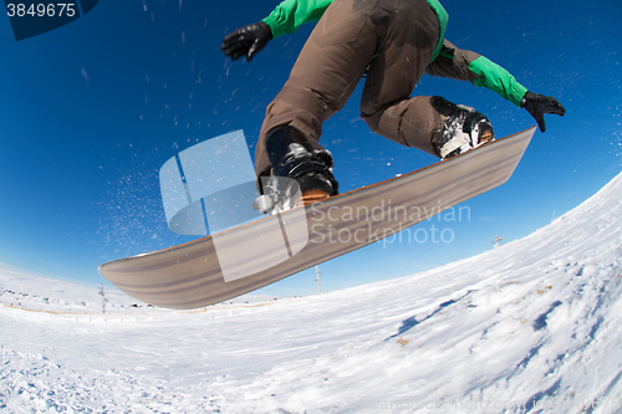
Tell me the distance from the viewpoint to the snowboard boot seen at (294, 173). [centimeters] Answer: About 88.4 centimetres.
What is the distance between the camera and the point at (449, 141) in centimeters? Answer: About 132.7 centimetres.
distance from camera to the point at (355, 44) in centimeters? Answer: About 106.1 centimetres.
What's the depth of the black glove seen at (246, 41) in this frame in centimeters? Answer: About 117.9 centimetres.
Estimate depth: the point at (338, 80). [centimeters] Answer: About 106.3 centimetres.
